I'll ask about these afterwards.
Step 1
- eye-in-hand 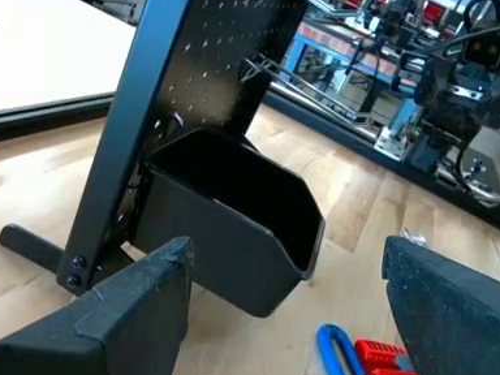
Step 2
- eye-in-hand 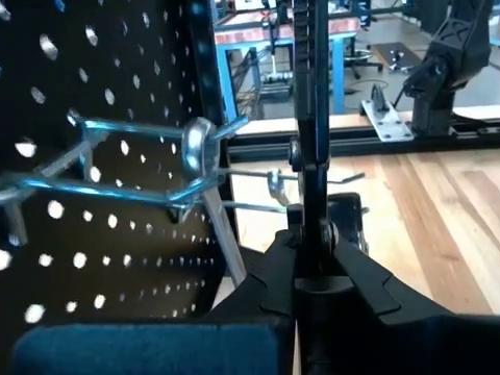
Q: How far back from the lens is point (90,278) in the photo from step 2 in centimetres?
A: approximately 16.6 centimetres
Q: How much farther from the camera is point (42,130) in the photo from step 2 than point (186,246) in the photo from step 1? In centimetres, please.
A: 4.1 centimetres
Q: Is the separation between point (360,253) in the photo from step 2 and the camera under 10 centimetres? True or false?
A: true
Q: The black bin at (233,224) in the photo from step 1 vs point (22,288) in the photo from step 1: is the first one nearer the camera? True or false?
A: true
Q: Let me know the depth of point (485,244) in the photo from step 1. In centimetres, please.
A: approximately 57.9 centimetres
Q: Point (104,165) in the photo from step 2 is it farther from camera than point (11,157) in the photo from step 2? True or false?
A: true
